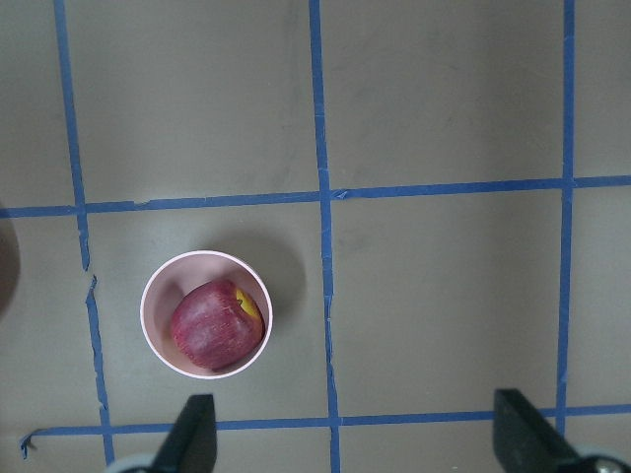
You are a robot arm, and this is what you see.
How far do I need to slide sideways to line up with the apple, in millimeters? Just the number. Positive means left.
+101
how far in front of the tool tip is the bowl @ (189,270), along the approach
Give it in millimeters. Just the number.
290
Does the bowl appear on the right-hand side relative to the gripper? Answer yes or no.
no
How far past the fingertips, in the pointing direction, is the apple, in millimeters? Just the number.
235
